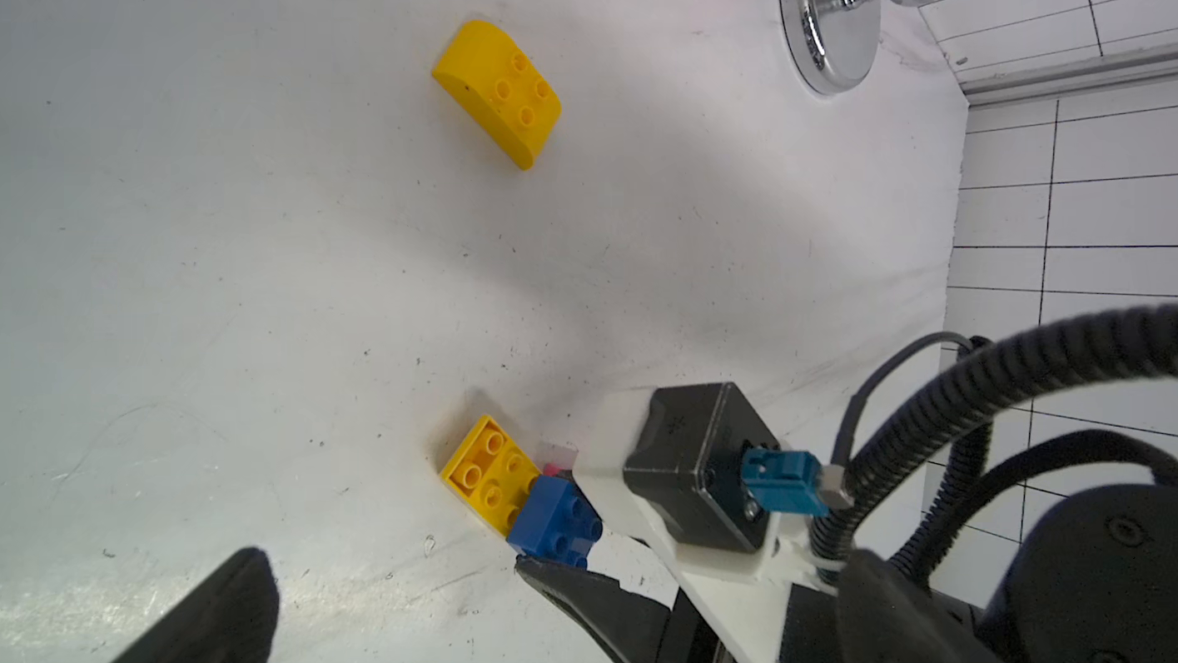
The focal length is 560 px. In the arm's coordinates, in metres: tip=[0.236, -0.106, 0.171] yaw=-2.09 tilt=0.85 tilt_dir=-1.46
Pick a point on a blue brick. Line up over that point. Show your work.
Blue brick: pixel (552, 523)
Spot straight below the gripper: (264, 399)
Offset right in the picture ≈ 0.104 m
Offset up in the picture ≈ -0.061 m
Picture right, in the arm's axes = (cos(yaw), sin(yaw)) = (cos(-2.09), sin(-2.09)) = (-0.496, -0.868)
Picture up, in the arm's axes = (-sin(yaw), cos(yaw)) = (0.868, -0.496)
Move = offset right × picture right + offset up × picture up = 0.104 × (-0.496, -0.868) + (-0.061) × (0.868, -0.496) = (-0.105, -0.060) m
Target = tip + move = (0.236, -0.106) + (-0.105, -0.060) = (0.131, -0.166) m
Length of the move = √((-0.105)² + (-0.060)²) = 0.121 m
Lined up already (within 0.02 m)? 0.121 ≥ 0.02, so no
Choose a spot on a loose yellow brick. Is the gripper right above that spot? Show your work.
Loose yellow brick: pixel (496, 94)
Spot straight below the gripper: (264, 399)
Offset right in the picture ≈ 0.092 m
Offset up in the picture ≈ 0.117 m
Picture right, in the arm's axes = (cos(yaw), sin(yaw)) = (cos(-2.09), sin(-2.09)) = (-0.496, -0.868)
Picture up, in the arm's axes = (-sin(yaw), cos(yaw)) = (0.868, -0.496)
Move = offset right × picture right + offset up × picture up = 0.092 × (-0.496, -0.868) + 0.117 × (0.868, -0.496) = (0.056, -0.138) m
Target = tip + move = (0.236, -0.106) + (0.056, -0.138) = (0.292, -0.244) m
Length of the move = √(0.056² + (-0.138)²) = 0.149 m
Lined up (within 0.02 m)? 0.149 ≥ 0.02, so no
